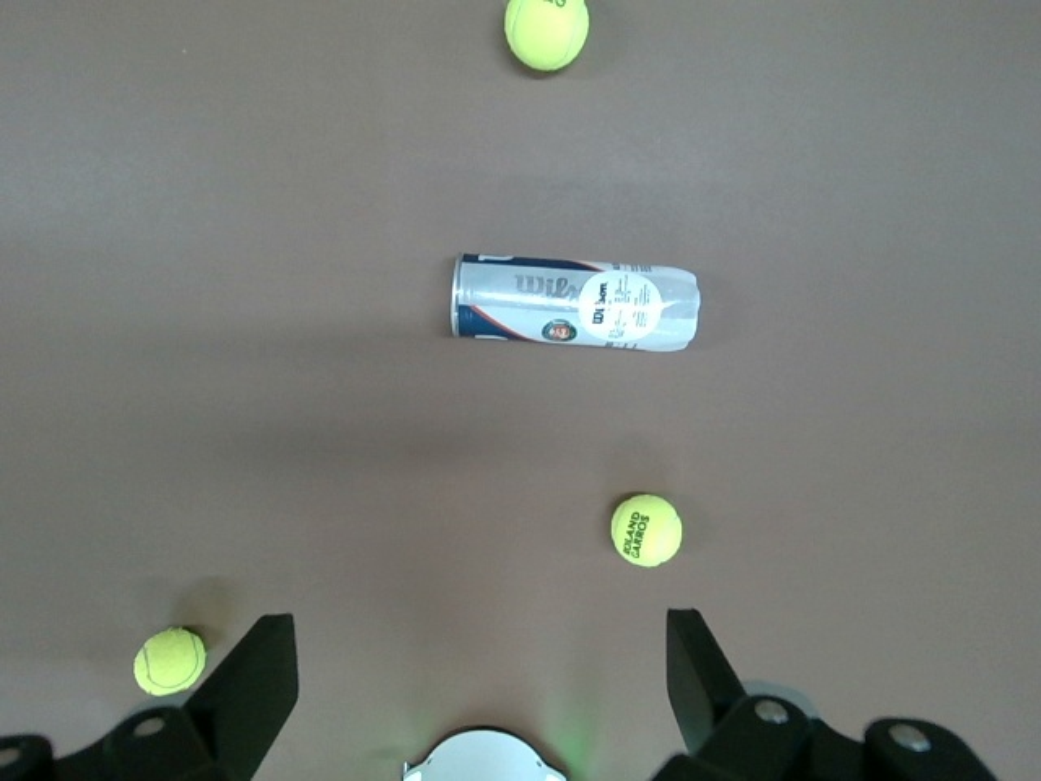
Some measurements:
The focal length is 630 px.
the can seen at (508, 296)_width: 7.1 cm
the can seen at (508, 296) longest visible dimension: 20.9 cm
